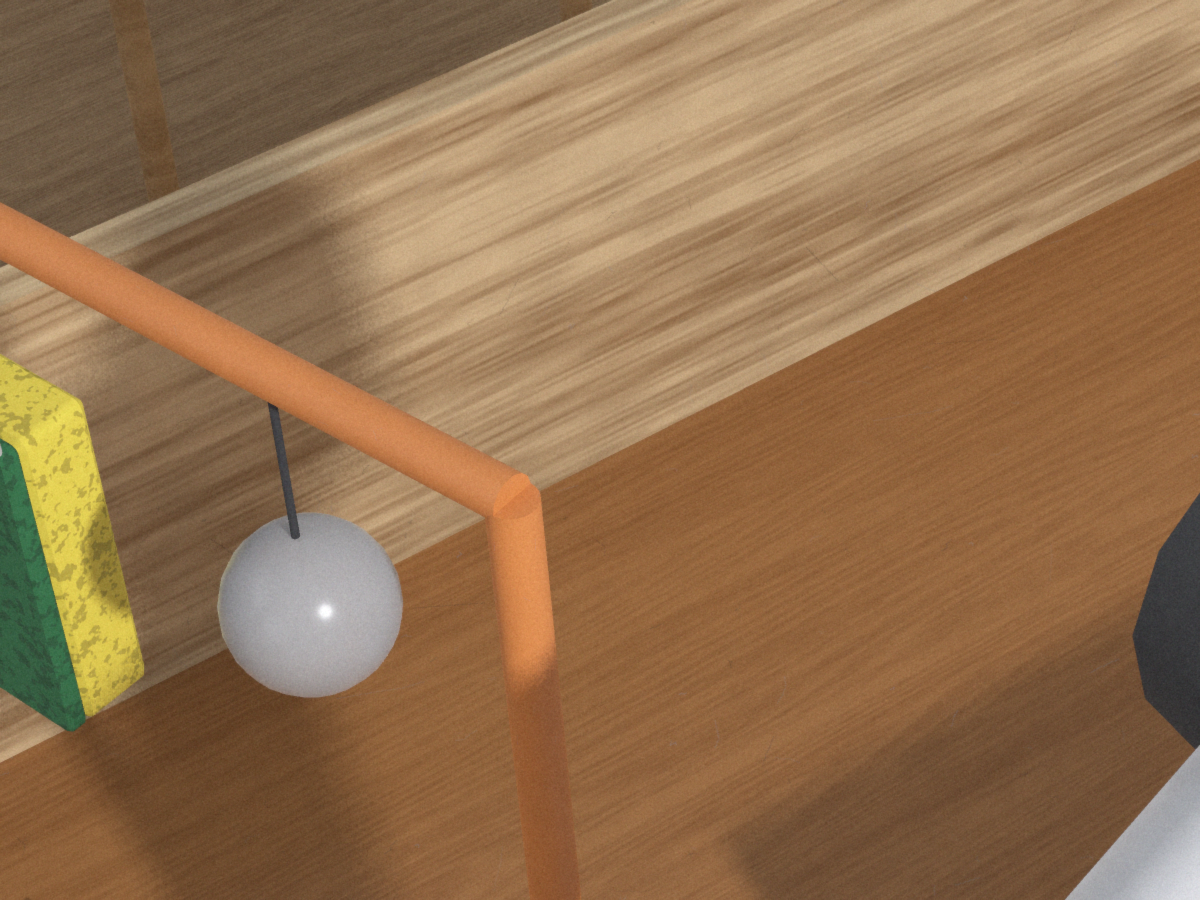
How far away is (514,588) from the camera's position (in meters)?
0.657

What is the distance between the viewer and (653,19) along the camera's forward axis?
1.227 metres

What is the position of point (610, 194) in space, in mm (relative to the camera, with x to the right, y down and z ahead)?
(4, -103, 1267)

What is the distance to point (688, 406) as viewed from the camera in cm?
136.7

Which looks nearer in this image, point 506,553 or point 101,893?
point 506,553

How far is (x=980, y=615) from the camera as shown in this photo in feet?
4.171

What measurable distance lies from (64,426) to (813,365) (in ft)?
2.072

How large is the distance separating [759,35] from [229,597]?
60.2cm

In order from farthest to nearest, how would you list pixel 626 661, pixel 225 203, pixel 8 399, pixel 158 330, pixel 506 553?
pixel 626 661
pixel 225 203
pixel 8 399
pixel 158 330
pixel 506 553

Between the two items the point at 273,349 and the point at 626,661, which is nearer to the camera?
the point at 273,349

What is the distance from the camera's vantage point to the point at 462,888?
118.3 cm

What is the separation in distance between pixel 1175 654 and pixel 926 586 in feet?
2.607

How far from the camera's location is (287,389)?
672 mm

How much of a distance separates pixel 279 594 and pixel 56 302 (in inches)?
17.68

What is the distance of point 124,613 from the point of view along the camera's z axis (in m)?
0.854

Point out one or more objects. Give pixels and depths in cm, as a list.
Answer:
- ball (310, 605): 70.9 cm

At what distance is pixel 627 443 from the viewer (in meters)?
1.358

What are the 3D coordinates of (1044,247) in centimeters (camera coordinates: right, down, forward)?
(20.4, -9.3, 144.2)
